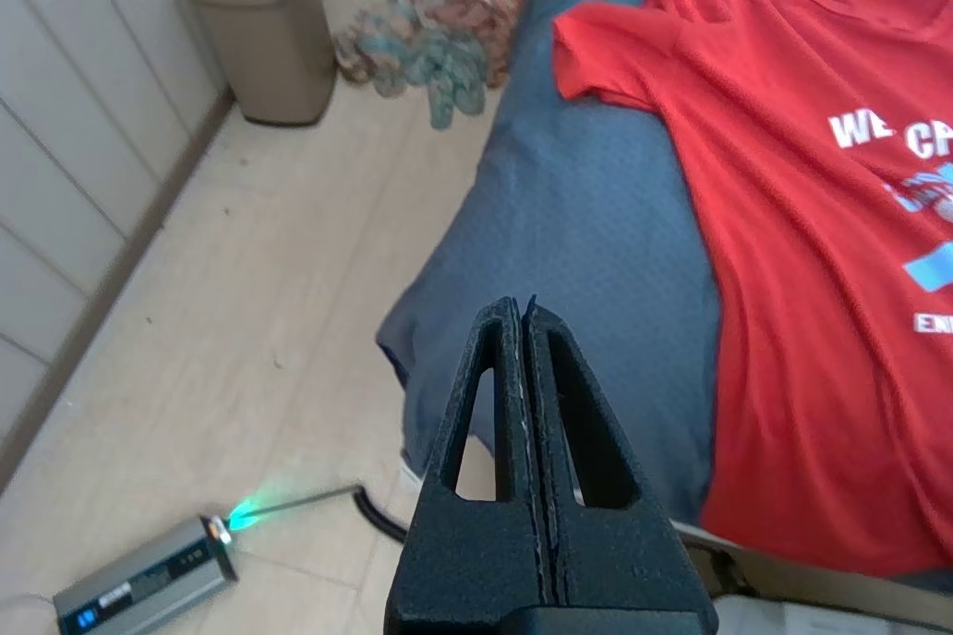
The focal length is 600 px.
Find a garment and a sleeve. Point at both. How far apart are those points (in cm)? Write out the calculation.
Garment: at (857, 112), depth: about 41.9 cm
Sleeve: at (615, 40), depth: about 45.5 cm
Gap in the image plane: about 17.8 cm
Depth gap = 45.5 - 41.9 = 3.6 cm
Distance = sqrt(gap in the image plane^2 + depth gap^2) = sqrt(17.8^2 + 3.6^2) = 18.2 cm
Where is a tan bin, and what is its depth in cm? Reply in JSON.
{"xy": [270, 33], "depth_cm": 105.8}
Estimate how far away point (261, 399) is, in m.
1.03
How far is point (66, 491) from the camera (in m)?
0.97
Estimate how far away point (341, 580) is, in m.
0.89
